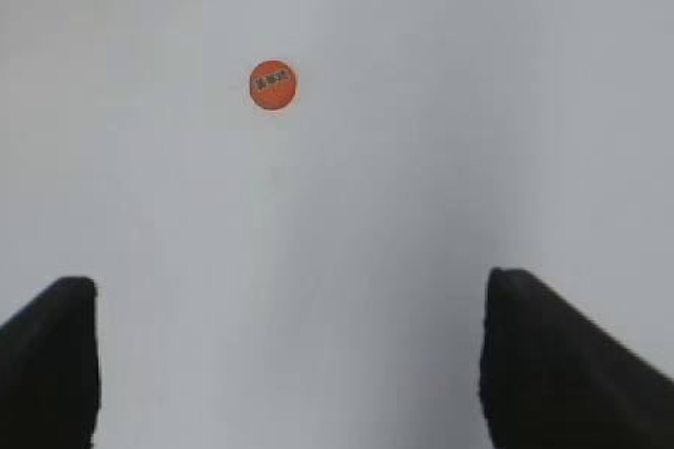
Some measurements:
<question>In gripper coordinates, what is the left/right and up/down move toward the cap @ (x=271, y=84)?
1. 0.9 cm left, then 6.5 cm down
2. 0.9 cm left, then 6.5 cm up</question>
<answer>1</answer>
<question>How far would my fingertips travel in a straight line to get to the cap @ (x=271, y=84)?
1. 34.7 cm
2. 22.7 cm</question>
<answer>1</answer>
